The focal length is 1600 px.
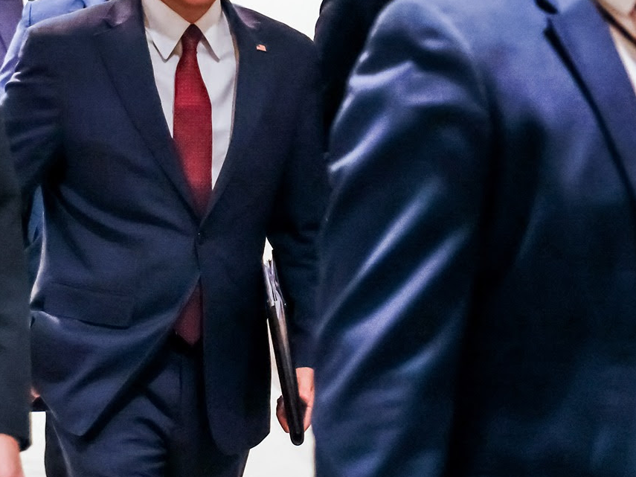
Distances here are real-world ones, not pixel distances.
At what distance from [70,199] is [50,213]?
0.11 meters

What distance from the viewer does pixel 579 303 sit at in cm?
156

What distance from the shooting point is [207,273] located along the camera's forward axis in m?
3.29

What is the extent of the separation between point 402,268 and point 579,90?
0.81 ft

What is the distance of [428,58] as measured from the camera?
154cm

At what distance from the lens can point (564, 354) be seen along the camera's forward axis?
1.57 metres

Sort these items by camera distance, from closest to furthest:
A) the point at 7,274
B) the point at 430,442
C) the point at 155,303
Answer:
the point at 430,442
the point at 7,274
the point at 155,303

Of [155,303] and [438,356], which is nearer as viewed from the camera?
[438,356]

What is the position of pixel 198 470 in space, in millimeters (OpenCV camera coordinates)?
(-252, 489, 3368)

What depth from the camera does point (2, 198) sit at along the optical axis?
237cm

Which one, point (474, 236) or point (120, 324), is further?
point (120, 324)

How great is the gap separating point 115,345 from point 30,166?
409mm

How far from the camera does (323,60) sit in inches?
149

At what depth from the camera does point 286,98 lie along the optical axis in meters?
3.41

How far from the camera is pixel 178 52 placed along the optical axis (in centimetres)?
342

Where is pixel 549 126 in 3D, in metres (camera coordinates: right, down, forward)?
(0.22, -0.11, 1.54)

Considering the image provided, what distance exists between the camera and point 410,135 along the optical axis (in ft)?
5.00

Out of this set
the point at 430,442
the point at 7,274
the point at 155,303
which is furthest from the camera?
the point at 155,303

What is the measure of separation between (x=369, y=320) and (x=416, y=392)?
83mm

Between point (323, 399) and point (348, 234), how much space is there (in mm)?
164

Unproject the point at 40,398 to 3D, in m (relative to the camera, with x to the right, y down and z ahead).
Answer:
(-0.66, 0.38, 3.80)

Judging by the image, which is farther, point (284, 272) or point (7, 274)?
point (284, 272)

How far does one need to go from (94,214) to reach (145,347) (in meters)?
0.30
